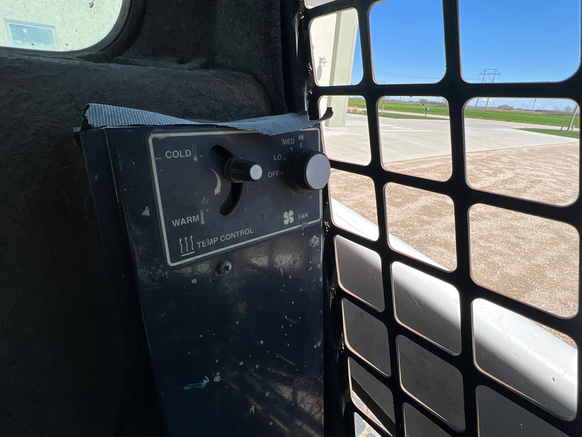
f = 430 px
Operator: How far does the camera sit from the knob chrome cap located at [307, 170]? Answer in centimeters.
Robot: About 31.7cm
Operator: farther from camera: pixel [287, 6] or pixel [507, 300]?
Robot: Pixel [287, 6]
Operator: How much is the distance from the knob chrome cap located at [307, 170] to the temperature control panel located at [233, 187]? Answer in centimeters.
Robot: About 5.6cm
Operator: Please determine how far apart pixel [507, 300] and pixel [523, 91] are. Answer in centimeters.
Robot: About 14.0cm
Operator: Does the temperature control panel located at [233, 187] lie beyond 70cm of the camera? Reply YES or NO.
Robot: NO
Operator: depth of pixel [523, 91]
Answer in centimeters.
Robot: About 27.0cm
